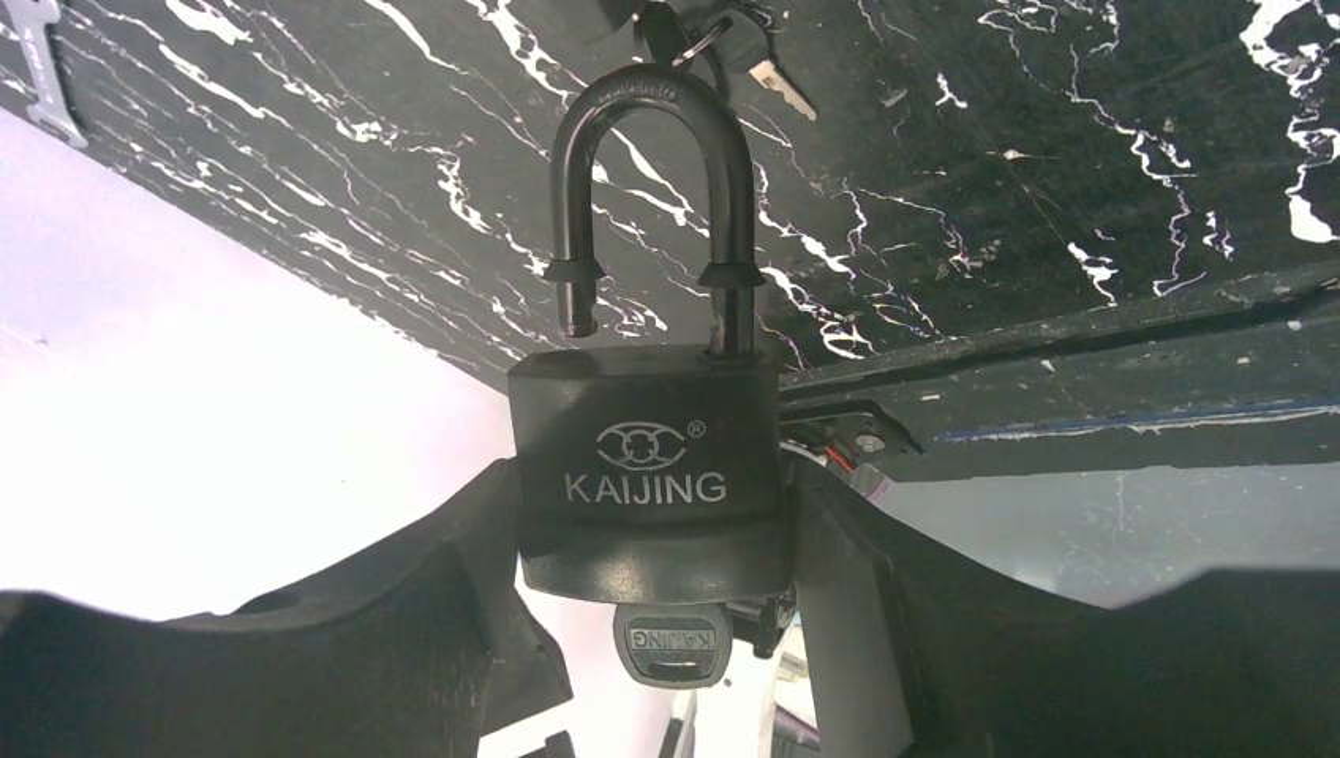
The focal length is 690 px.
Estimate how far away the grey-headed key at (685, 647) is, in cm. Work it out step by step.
Physical size: about 2.5 cm
Edges: (617, 647), (730, 647)
Size in pixels = 730 - 617 = 113 px
Depth = focal length * physical size / size in pixels = 690 * 2.5 / 113 = 15.3 cm
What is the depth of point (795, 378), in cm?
44.0
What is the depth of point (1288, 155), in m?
0.210
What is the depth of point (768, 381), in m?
0.130
